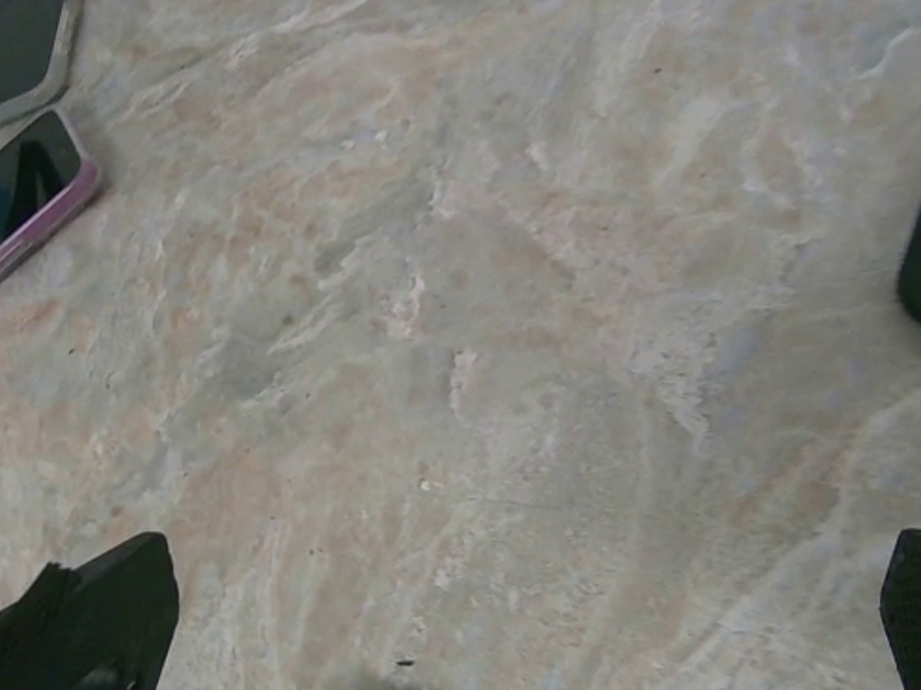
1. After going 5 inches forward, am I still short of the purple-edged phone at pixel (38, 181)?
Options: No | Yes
Yes
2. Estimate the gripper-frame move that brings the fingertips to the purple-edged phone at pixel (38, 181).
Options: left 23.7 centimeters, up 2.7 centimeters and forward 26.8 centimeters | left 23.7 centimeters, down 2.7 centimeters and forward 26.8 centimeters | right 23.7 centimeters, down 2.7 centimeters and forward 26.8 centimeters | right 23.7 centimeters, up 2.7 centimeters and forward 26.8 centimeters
left 23.7 centimeters, down 2.7 centimeters and forward 26.8 centimeters
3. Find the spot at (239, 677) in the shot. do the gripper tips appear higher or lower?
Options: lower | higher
higher
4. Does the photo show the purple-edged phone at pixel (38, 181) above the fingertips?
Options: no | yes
yes
